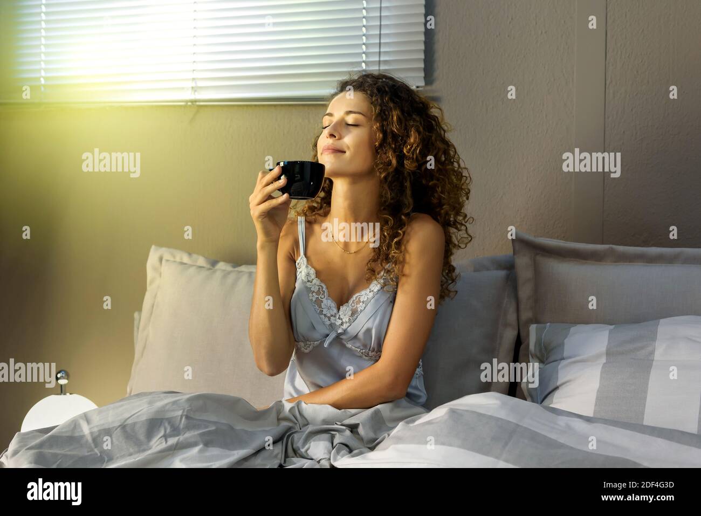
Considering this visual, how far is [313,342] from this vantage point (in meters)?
1.50

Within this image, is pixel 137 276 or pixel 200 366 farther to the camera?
pixel 137 276

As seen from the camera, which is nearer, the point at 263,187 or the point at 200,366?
the point at 263,187

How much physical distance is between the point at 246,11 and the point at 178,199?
666 mm

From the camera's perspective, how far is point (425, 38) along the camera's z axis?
197 cm

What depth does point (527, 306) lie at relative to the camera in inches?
64.7

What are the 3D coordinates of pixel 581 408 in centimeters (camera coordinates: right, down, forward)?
(49, 32, 133)

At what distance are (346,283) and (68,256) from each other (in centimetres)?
120

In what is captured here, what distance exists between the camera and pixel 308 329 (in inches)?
58.6

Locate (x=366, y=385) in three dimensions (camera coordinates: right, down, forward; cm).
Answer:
(3, 28, 138)

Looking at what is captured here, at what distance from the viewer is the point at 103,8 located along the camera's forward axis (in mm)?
2174

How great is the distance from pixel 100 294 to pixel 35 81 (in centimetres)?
78

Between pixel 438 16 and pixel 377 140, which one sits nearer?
pixel 377 140

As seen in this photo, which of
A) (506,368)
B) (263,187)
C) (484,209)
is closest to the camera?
(263,187)

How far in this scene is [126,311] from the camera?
7.15ft

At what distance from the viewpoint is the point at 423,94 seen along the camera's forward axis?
1978mm

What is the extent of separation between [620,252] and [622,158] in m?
0.40

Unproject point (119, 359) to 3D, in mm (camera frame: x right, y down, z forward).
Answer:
(-798, 350, 2178)

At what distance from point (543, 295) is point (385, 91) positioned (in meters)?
0.66

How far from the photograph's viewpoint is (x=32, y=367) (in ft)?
7.36

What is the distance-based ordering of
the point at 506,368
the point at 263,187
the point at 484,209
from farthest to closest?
the point at 484,209 → the point at 506,368 → the point at 263,187

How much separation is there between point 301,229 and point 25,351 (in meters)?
1.27

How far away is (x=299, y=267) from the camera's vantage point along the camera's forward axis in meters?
1.55
